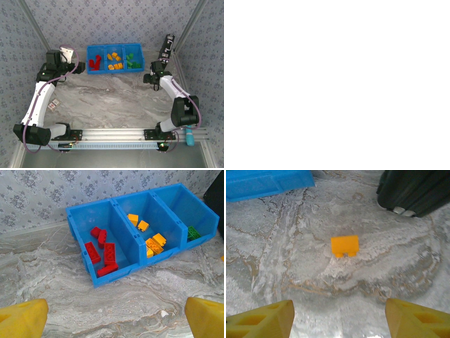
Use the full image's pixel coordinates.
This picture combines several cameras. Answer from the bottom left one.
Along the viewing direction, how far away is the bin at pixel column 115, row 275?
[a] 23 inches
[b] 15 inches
[b] 15 inches
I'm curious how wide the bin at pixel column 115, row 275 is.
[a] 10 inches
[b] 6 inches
[a] 10 inches
